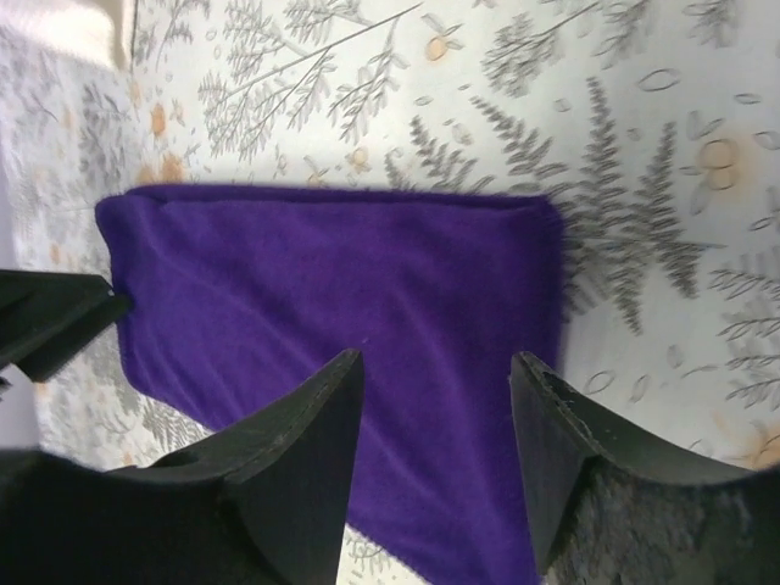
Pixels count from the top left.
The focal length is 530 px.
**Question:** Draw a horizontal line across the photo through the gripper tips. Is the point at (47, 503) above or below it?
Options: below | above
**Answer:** below

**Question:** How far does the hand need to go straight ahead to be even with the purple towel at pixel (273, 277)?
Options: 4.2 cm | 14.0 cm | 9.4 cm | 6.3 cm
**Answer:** 9.4 cm

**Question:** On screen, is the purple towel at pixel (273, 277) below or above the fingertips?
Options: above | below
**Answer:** above

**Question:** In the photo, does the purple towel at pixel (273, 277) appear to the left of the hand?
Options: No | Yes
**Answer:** Yes

